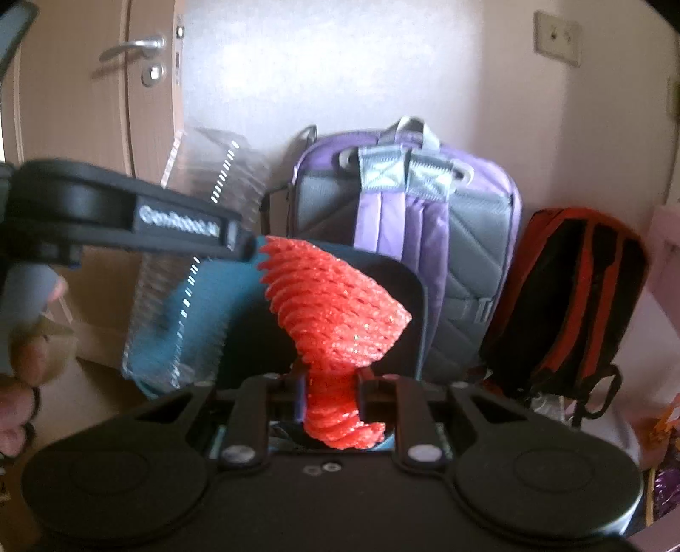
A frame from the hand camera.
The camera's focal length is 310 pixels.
**Along the viewing direction, how far away is the purple backpack @ x=408, y=221? Use metres. Roughly is fine. (Use 'missing' if it's out of view.)**
roughly 0.34 meters

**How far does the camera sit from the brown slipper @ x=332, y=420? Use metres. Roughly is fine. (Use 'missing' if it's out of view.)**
missing

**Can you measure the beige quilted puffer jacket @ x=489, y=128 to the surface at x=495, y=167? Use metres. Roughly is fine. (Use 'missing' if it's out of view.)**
missing

**Check whether the camera can see a wooden door. Return a boolean.**
true

